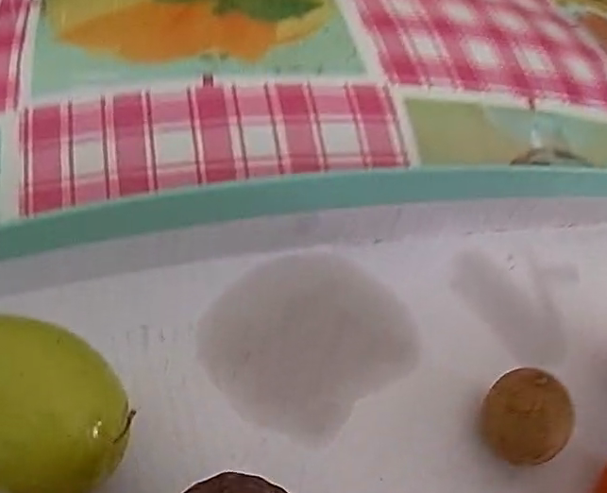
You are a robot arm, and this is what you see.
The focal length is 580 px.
Seen from the camera, which is farther off, the spot at pixel column 231, row 16 or the white tray at pixel column 411, row 248? Answer: The spot at pixel column 231, row 16
Next, the distance between the white tray at pixel column 411, row 248 and the spot at pixel column 519, row 103. [centimeters] Answer: 8.8 cm
Is the spot at pixel column 581, row 356 more remote from the camera than the spot at pixel column 576, row 83? Answer: No
How far is the spot at pixel column 514, row 314 from where the picture was taken, in centimeters? Answer: 17.3 cm
i need the depth for the spot at pixel column 519, row 103
[centimeters] Answer: 21.4 cm
Measure the spot at pixel column 286, row 116 to the spot at pixel column 288, row 37, straight line. [centimeters] Answer: 4.0 cm
How far off is the spot at pixel column 286, row 116 from whoever took this picture, in centimeters? Answer: 18.6 cm
Tell me the distance from the viewpoint to the spot at pixel column 288, row 37. [centimeters] Answer: 20.5 cm
